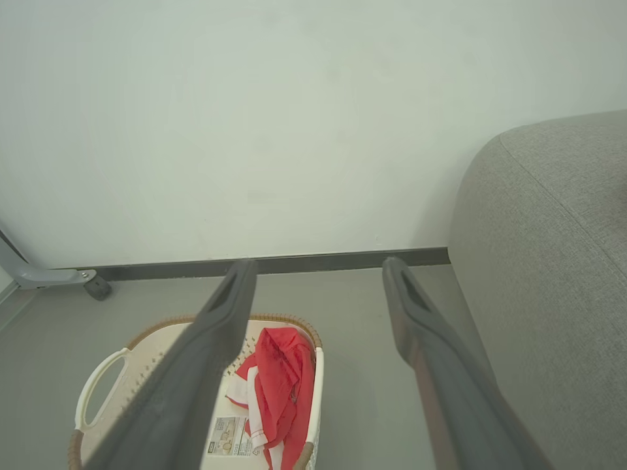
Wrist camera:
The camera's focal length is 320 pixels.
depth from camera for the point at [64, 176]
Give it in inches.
around 27.3 in
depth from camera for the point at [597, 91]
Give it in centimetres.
around 45.5 cm
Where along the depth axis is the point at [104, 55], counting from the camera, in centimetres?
around 54.5 cm
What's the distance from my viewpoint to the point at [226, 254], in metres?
around 0.767 m
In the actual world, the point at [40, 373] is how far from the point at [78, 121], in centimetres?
around 50.9 cm
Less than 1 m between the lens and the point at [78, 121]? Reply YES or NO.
YES
